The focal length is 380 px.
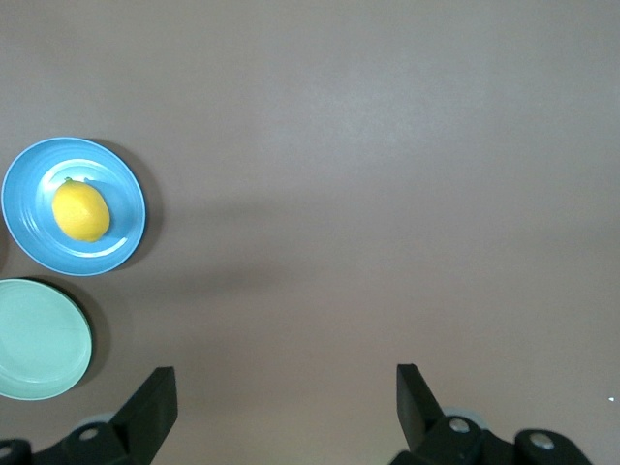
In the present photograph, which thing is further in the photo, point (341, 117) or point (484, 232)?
point (484, 232)

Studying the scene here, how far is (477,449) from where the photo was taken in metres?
0.095

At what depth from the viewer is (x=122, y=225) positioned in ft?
1.773

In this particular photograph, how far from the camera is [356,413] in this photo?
2.056ft

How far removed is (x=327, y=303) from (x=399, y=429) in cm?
26.2

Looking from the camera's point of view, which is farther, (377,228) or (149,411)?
(377,228)

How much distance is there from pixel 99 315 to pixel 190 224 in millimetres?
209

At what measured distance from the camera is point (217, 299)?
1.906 feet

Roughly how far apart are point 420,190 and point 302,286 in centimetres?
22.9

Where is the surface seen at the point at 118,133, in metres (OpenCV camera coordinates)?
(-0.274, -0.143, 0.527)

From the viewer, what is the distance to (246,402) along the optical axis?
61.8 centimetres

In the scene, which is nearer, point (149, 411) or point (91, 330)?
point (149, 411)

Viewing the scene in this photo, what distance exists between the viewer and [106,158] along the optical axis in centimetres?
51.8

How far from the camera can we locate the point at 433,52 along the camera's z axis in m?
0.515

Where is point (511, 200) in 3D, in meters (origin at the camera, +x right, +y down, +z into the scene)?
(0.300, -0.051, 0.559)

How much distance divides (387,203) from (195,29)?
36.0 cm

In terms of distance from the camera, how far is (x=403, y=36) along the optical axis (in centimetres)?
51.0

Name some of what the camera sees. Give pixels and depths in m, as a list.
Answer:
- plate (30,247): 0.538 m
